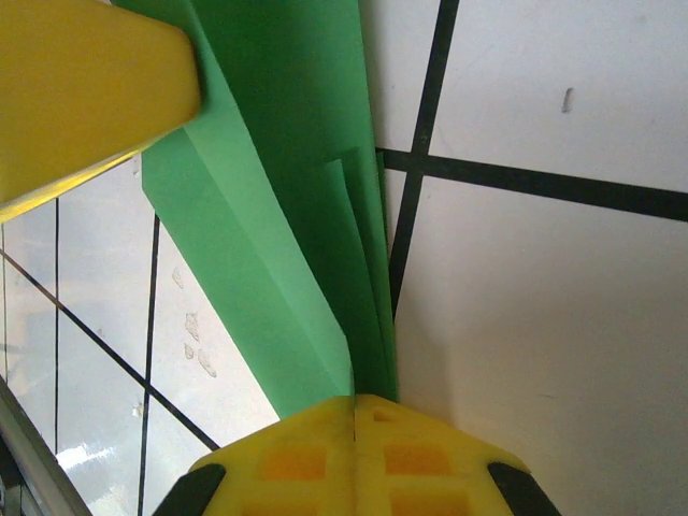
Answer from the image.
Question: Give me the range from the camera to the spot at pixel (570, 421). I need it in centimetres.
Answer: 7.1 cm

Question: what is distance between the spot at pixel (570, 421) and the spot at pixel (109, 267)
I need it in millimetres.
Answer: 179 mm

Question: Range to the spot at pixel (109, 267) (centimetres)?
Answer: 18.1 cm

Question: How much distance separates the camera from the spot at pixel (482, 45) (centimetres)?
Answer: 7.5 cm

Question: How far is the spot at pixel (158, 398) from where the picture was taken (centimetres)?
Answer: 16.2 cm

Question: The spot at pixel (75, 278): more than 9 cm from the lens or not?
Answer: yes

